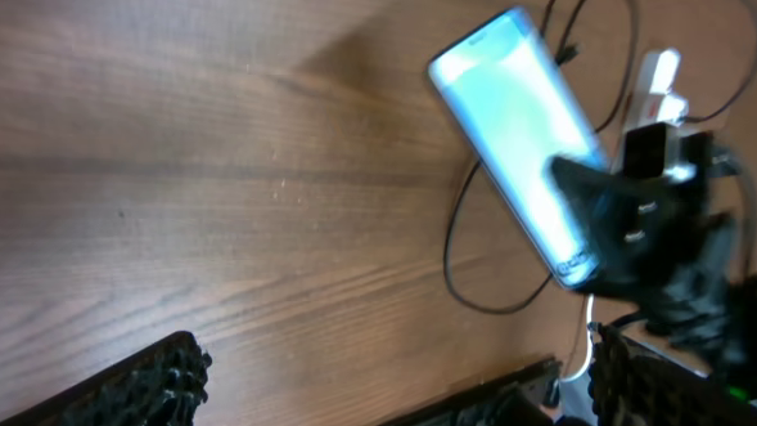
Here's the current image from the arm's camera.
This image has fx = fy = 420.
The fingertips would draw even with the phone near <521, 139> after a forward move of one hundred sixty millimetres.
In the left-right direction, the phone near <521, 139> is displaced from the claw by sixty-eight millimetres to the right.
